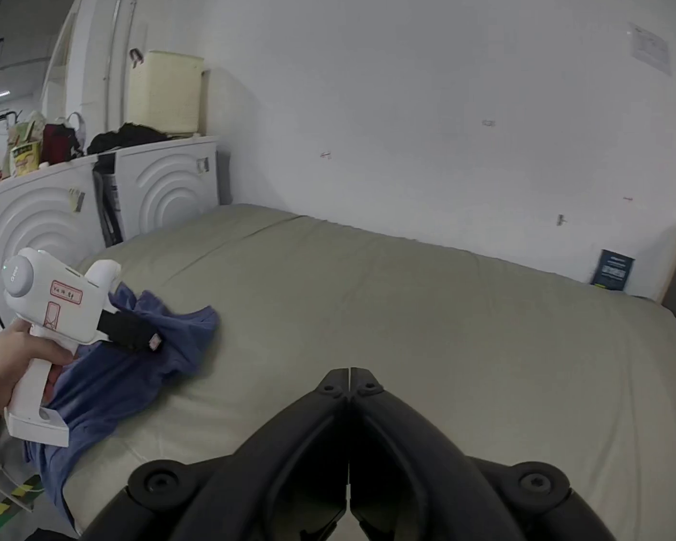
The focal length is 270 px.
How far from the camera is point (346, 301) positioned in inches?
23.31

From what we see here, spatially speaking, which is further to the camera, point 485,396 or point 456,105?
point 456,105

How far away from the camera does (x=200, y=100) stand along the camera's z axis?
132.1cm

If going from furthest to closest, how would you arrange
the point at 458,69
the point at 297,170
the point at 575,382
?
the point at 297,170
the point at 458,69
the point at 575,382

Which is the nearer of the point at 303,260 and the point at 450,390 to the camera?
the point at 450,390

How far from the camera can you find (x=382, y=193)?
105.3 centimetres

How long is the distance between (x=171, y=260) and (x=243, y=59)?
112.3cm

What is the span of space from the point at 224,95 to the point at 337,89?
724mm

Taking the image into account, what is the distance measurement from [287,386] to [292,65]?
125.9cm

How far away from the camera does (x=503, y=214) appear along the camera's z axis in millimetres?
858

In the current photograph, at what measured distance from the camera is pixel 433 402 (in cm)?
36.3

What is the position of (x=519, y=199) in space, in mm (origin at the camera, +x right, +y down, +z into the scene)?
(645, -245, 810)

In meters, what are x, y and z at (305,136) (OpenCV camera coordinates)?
(-0.148, -0.590, 1.113)

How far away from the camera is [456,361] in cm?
43.6

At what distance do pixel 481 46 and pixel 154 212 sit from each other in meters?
1.46

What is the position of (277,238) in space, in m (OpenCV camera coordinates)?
(-0.201, -0.104, 0.892)

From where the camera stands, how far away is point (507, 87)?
2.199 feet

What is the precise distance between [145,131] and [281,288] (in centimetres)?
111.6

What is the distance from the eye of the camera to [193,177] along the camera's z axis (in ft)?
3.79

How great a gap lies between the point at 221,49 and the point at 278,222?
1.14 meters

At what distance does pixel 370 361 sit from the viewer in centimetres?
44.0

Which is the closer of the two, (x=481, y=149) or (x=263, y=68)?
(x=481, y=149)

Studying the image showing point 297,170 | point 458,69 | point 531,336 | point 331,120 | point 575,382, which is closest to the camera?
point 575,382
